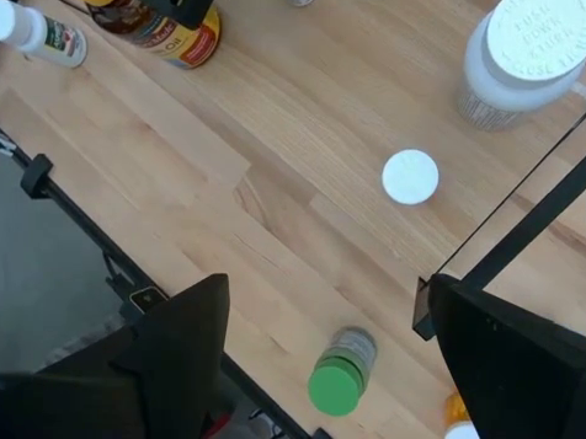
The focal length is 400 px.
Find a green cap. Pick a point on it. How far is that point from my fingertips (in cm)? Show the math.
Where the fingertips would meet: at (336, 289), depth ≈ 10.9 cm
Green cap: at (336, 384), depth ≈ 33.3 cm
Ahead = object depth − fingertip depth = 33.3 − 10.9 = 22.4 cm
Right of the fingertips ≈ 2.2 cm
Down from the fingertips ≈ 11.8 cm
Straight-line distance = √(ahead² + right² + down²) = √(22.4² + 2.2² + 11.8²) = 25.4 cm
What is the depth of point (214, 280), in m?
0.100
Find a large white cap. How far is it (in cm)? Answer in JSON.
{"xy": [543, 27], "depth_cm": 20.0}
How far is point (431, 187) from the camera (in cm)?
27.3
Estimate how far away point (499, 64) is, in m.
0.207
